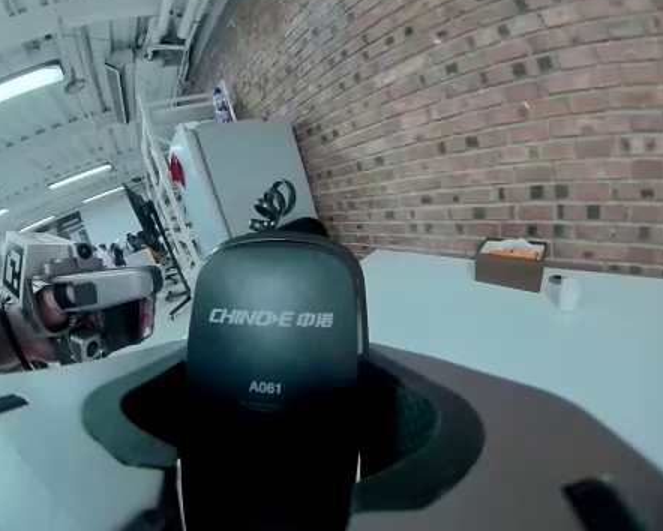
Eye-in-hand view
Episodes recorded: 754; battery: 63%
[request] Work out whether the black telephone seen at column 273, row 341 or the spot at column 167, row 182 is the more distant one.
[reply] The spot at column 167, row 182.
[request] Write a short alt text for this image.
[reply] Close view of a black device on a white table beside a brick wall.
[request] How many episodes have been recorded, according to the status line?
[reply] 754 episodes
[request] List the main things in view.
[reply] Black device, white table, small brown box, small white cylinder, coiled black cord, hand with a gripper-like device, brick wall, ceiling lights
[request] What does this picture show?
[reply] A wide-angle view looks across a white table with a dark device in the foreground, a brick wall behind it, and a hand holding a gripper-like device on the left.
